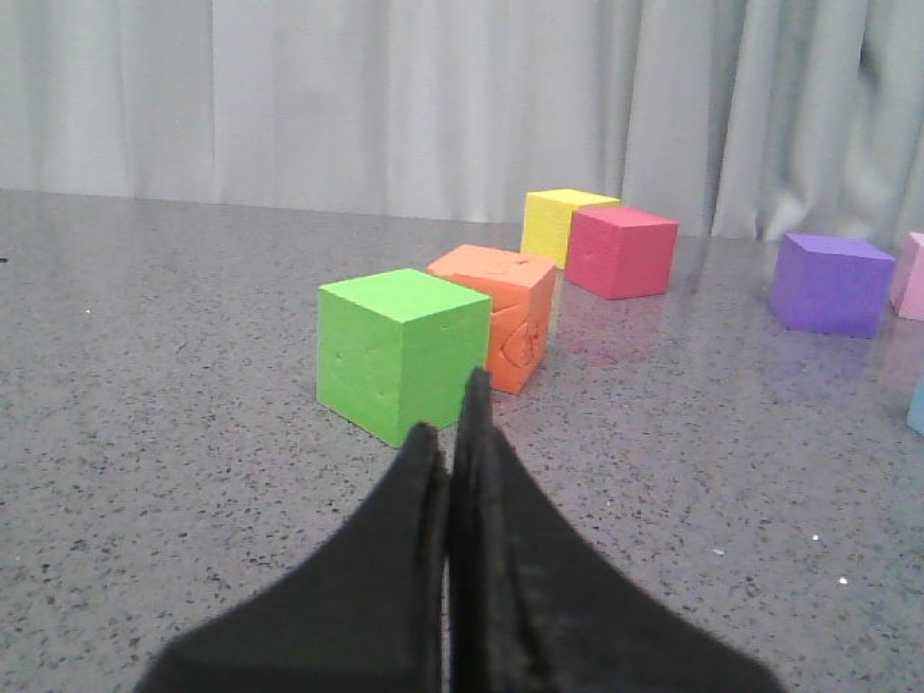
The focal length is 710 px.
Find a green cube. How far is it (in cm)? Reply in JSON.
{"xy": [402, 332], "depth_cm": 30.3}
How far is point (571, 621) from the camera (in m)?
0.065
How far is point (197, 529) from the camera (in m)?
0.259
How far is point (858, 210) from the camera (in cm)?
81.7
